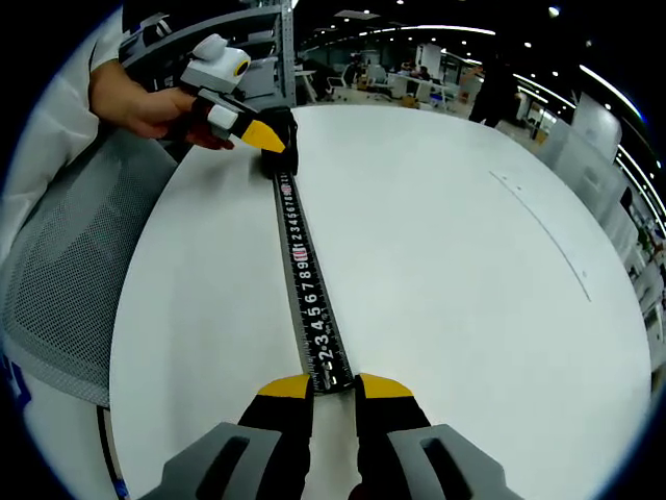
Question: Ranking the blade at (310, 302) and the surface at (364, 167) by distance from the camera, which comes out farther? Return JSON.
Answer: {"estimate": "surface at (364, 167)"}

Question: Quick one: the surface at (423, 263) nearer the lens than the surface at (363, 177)? Return JSON.
Answer: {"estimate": true}

Question: What's the z-distance of the surface at (188, 192) from the camera, in inches? Return JSON.
Answer: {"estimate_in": 10.0}

Question: From this vantage point, how far off is the surface at (185, 234), in inches? Return JSON.
Answer: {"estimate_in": 7.9}

Question: Who's closer to the camera, the surface at (451, 208) or the surface at (393, 331)? Return JSON.
Answer: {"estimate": "surface at (393, 331)"}

